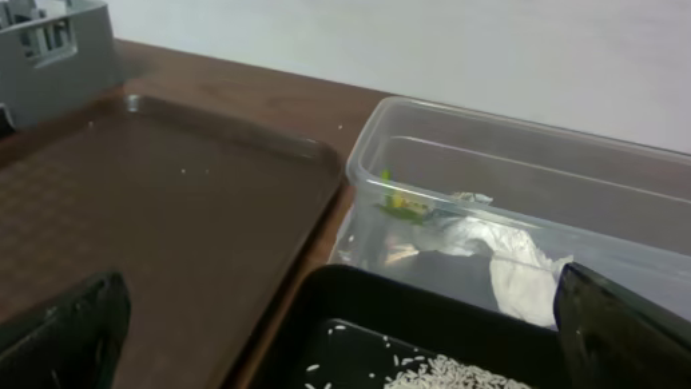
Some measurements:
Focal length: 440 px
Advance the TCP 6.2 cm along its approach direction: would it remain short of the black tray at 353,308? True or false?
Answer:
true
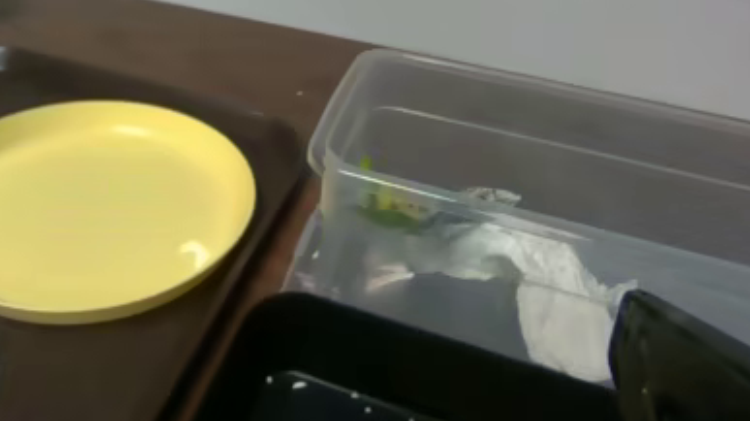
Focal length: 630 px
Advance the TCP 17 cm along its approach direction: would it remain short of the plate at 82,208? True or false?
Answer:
true
